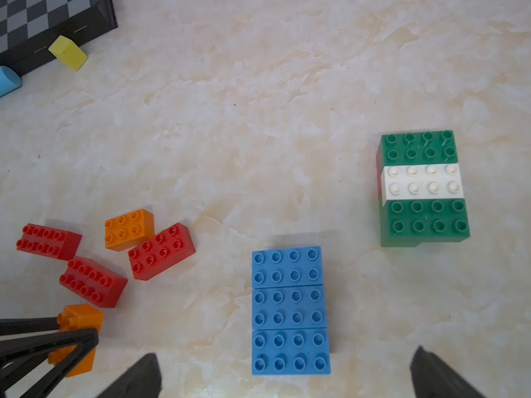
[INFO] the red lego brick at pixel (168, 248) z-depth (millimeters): 281
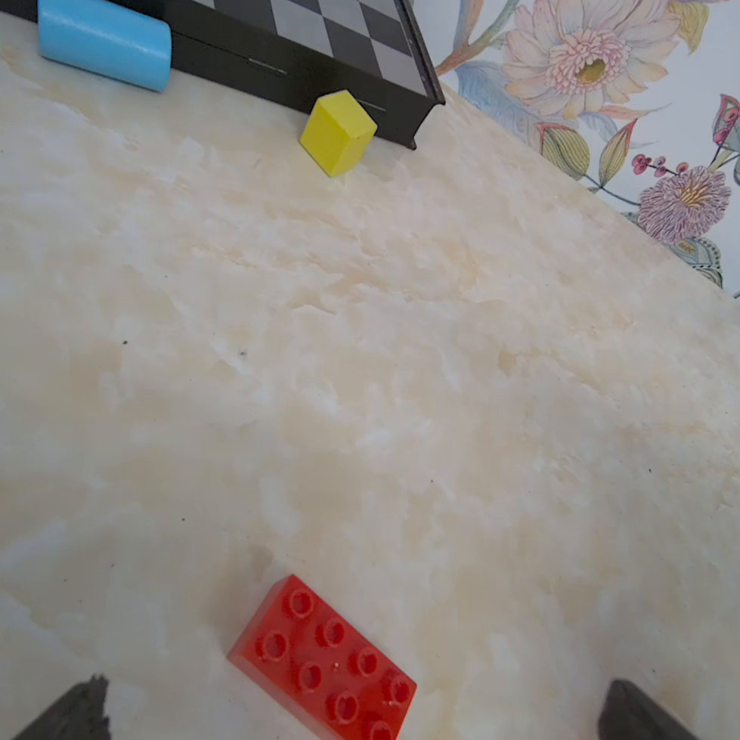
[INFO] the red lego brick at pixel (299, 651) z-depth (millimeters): 178
